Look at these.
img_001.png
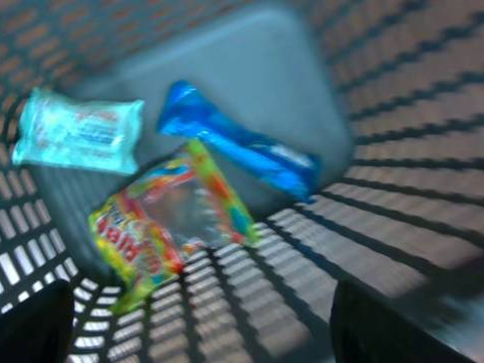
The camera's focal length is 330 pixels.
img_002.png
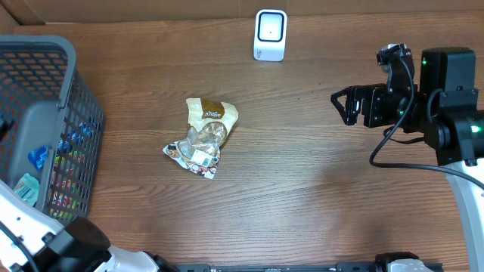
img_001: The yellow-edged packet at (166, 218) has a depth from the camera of 35.0 centimetres.
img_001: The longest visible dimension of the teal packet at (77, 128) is 12.5 centimetres.
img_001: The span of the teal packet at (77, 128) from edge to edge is 7.2 centimetres.
